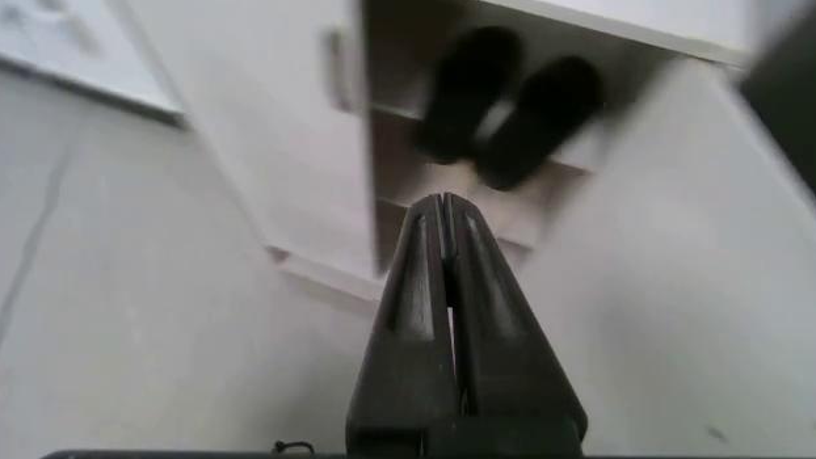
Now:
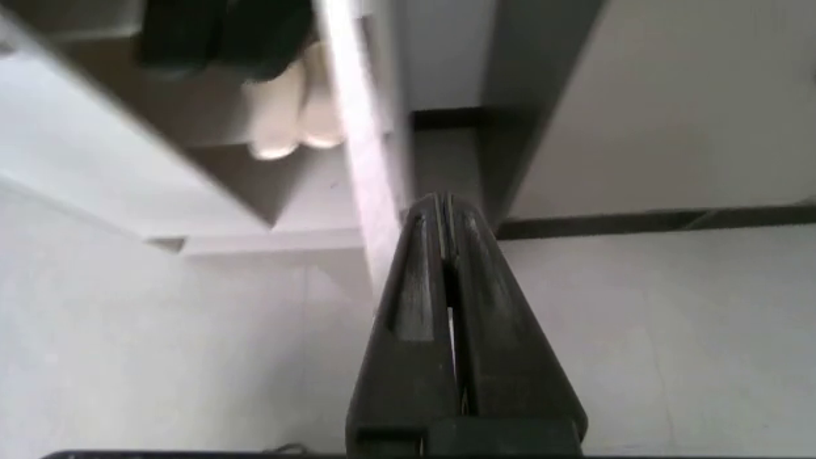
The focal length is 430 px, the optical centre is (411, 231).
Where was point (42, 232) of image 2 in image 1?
[170, 202]
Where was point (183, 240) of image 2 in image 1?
[286, 254]
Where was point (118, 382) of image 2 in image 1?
[176, 358]
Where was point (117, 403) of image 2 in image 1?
[166, 377]
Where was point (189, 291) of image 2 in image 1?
[271, 302]
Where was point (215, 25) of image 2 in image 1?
[473, 135]
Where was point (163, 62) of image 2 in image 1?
[428, 148]
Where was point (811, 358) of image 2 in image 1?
out of view
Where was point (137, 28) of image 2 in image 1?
[408, 112]
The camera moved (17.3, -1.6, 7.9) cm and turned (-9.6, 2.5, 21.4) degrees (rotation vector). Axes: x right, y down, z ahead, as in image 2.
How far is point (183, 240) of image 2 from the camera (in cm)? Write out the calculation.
Same point in image 1: (286, 254)
Lens distortion: small
Without the rotation = (286, 254) rotated by (9.6, -2.5, -21.4) degrees = (270, 231)
Shift in x = 270 - 183 = 87 px
Pixels from centre = 270 - 411 = -141 px
Depth = (focal length * move right - pixels from centre * move ahead) / shift = (430 * 17.3 - (-141) * 7.9) / 87 = (7439 - (-1113.9)) / 87 = 8552.9 / 87 = 98.3 cm
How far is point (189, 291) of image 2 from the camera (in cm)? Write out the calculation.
Same point in image 1: (271, 302)
Lens distortion: small
Without the rotation = (271, 302) rotated by (9.6, -2.5, -21.4) degrees = (276, 280)
Shift in x = 276 - 189 = 87 px
Pixels from centre = 276 - 411 = -135 px
Depth = (focal length * move right - pixels from centre * move ahead) / shift = (430 * 17.3 - (-135) * 7.9) / 87 = (7439 - (-1066.5)) / 87 = 8505.5 / 87 = 97.8 cm
